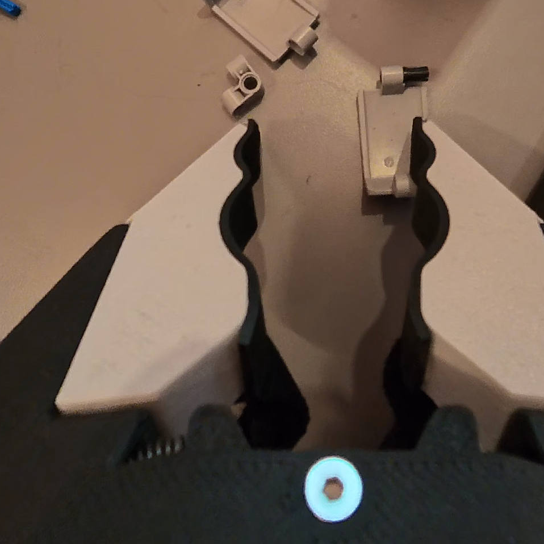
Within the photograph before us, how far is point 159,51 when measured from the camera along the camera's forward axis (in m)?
0.16

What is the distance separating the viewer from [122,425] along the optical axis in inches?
2.68

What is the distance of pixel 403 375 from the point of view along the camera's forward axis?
156 mm

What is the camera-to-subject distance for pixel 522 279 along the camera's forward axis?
76 mm

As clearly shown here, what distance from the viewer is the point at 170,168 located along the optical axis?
162 millimetres

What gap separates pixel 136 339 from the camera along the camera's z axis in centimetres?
7.7

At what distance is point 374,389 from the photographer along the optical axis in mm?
159
